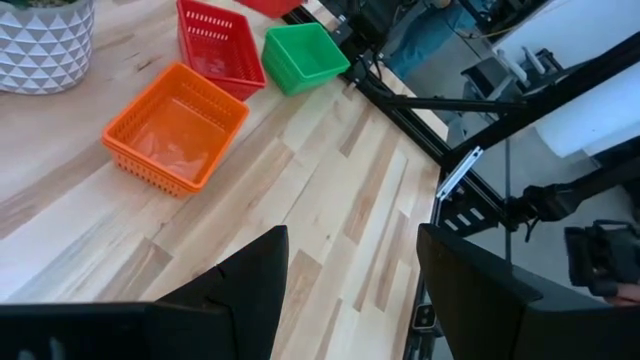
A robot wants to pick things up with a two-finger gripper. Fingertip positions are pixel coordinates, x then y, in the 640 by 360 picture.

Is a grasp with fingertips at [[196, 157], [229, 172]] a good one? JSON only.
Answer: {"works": true}

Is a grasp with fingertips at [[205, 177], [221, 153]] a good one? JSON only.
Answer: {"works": false, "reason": "too_narrow"}

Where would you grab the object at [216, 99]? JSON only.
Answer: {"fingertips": [[161, 142], [217, 175]]}

